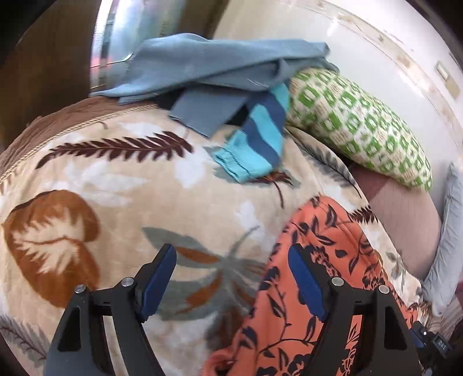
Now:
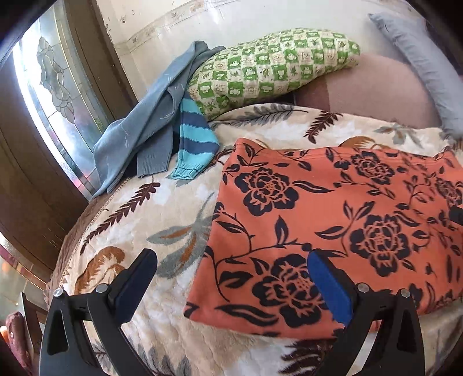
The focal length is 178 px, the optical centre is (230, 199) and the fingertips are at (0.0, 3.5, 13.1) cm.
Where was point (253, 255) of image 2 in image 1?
[281, 345]
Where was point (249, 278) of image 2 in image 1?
[274, 374]
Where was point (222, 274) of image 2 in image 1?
[258, 370]
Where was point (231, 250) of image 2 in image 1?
[269, 338]
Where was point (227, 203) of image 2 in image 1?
[283, 274]
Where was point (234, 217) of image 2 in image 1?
[281, 296]
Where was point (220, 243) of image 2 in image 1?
[265, 326]
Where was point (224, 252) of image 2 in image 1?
[264, 341]
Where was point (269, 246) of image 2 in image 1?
[296, 338]
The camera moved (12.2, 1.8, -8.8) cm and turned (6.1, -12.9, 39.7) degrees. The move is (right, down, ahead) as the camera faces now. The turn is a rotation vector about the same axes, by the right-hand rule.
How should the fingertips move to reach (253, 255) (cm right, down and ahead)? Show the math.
Match in image 1: (281, 345)
Lens distortion: too large to triangulate
Depth ≈ 17.0 cm
Right of the camera ≈ 2.2 cm
Down from the camera ≈ 5.6 cm
From the fingertips = (right, down, depth) - fingertips = (2.2, 5.6, 17.0) - (0.0, 3.5, 13.1) = (2.2, 2.1, 3.9) cm
Would the fingertips close on that exact spot? no
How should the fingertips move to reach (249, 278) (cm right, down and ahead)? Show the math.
Match in image 1: (274, 374)
Lens distortion: too large to triangulate
Depth ≈ 14.6 cm
Right of the camera ≈ 1.7 cm
Down from the camera ≈ 7.0 cm
From the fingertips = (right, down, depth) - fingertips = (1.7, 7.0, 14.6) - (0.0, 3.5, 13.1) = (1.7, 3.5, 1.5) cm
Would the fingertips close on that exact spot? no
